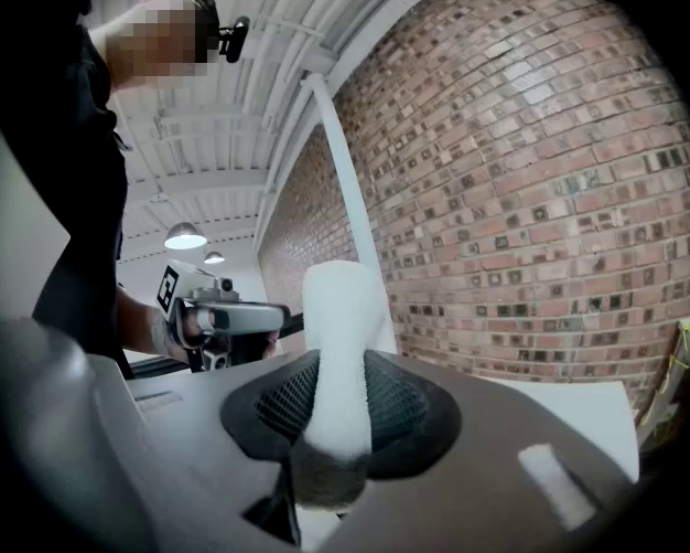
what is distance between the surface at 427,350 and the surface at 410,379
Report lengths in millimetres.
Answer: ~874 mm
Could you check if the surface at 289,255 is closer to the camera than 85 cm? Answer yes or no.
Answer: No.
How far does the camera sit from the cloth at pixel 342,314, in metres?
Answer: Roughly 0.110 m.
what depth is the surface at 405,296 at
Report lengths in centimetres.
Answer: The depth is 82.6 cm.
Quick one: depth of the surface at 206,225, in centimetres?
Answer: About 262.3 cm.
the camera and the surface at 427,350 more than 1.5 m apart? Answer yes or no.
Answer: No.
